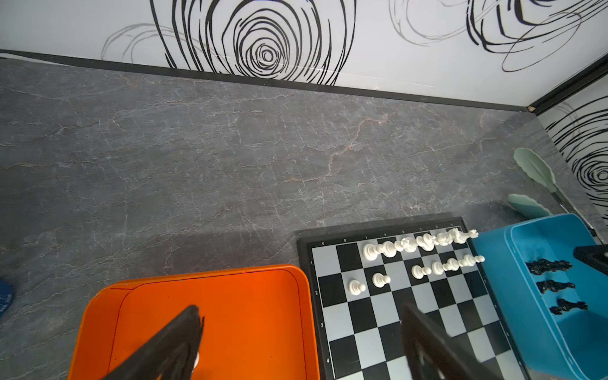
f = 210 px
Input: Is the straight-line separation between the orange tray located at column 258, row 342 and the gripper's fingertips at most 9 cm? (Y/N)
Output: N
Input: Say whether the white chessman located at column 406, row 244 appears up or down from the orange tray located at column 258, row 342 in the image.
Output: up
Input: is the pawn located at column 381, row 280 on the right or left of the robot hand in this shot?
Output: right
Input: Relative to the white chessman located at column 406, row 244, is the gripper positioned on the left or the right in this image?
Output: left
